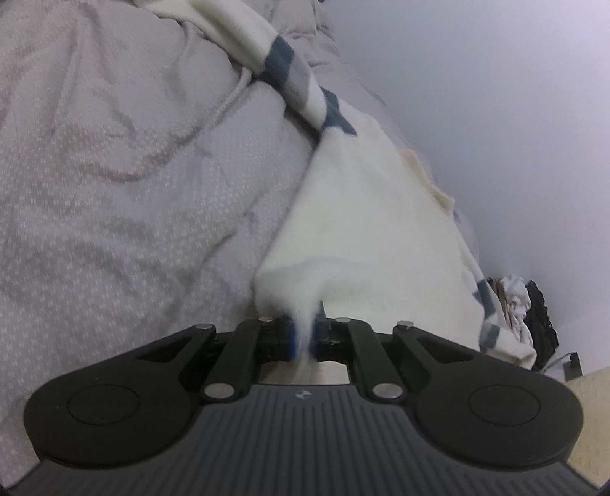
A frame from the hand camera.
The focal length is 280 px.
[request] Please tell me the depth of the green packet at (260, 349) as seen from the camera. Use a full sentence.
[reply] I'd need a view that shows the green packet, and this one doesn't.
[request] How far from the camera would you say the grey bedspread at (125, 183) is? Tell me briefly.
[reply] It's roughly 0.17 m from the lens.
[request] Range to the point at (240, 39)? Tell me briefly.
[reply] The depth is 0.32 m.
[request] The pale wall at (496, 95) is it farther from camera than the point at (213, 224)? Return a boolean.
[reply] true
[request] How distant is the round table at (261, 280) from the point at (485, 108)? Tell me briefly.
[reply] I don't see a round table.
